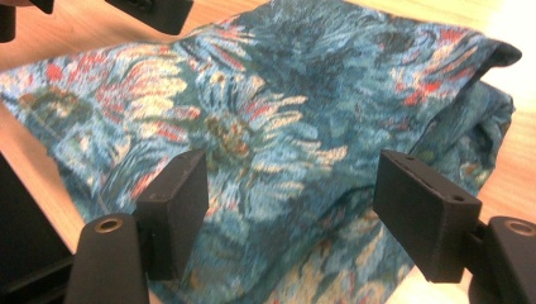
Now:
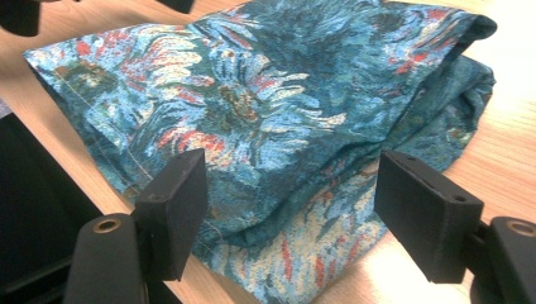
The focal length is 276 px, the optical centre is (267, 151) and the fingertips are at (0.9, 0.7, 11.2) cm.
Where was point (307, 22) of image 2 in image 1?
[307, 36]
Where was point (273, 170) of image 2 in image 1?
[264, 221]
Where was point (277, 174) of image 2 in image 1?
[268, 226]
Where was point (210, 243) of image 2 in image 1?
out of view
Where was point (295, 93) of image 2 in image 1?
[291, 121]
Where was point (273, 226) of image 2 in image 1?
[262, 289]
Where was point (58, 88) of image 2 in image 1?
[24, 119]
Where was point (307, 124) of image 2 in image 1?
[304, 160]
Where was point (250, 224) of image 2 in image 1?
[235, 297]
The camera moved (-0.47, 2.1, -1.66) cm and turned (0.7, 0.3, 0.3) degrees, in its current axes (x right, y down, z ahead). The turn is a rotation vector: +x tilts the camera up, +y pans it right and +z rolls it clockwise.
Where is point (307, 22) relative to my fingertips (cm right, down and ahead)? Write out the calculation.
Same point in image 1: (307, 36)
Lens distortion: small
With the camera's turn undone = (307, 36) rotated by (-0.7, -0.3, -0.3) degrees = (305, 40)
Disparity in y = 40 − 22 = 18 px
Pixels from centre = 40 − 151 = -111 px
Depth = (focal length × move down − pixels from centre × move ahead) / disparity = (276 × 2.1 − (-111) × (-1.66)) / 18 = (579.6 − 184.26) / 18 = 395.34 / 18 = 22.0 cm
Right of the camera = (x − centre x) × depth / focal length = (307 − 267) × 22.0 / 276 = 3.2 cm
Down from the camera = (y − centre y) × depth / focal length = (22 − 151) × 22.0 / 276 = -10.3 cm
Offset = (right, down, depth) − fingertips = (3.2, -10.3, 22.0) − (0.9, 0.7, 11.2) = (2.3, -11.0, 10.8) cm
If I closed now, would that point be between the fingertips? no
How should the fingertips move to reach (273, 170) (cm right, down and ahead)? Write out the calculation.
Same point in image 1: (264, 221)
Lens distortion: small
With the camera's turn undone = (264, 221) rotated by (-0.7, -0.3, -0.3) degrees = (263, 225)
Disparity in y = 225 − 170 = 55 px
Pixels from centre = 225 − 151 = 74 px
Depth = (focal length × move down − pixels from centre × move ahead) / disparity = (276 × 2.1 − 74 × (-1.66)) / 55 = (579.6 − (-122.84)) / 55 = 702.44 / 55 = 12.8 cm
Right of the camera = (x − centre x) × depth / focal length = (273 − 267) × 12.8 / 276 = 0.3 cm
Down from the camera = (y − centre y) × depth / focal length = (170 − 151) × 12.8 / 276 = 0.9 cm
Offset = (right, down, depth) − fingertips = (0.3, 0.9, 12.8) − (0.9, 0.7, 11.2) = (-0.6, 0.2, 1.6) cm
If I closed now, would that point be between the fingertips? maybe
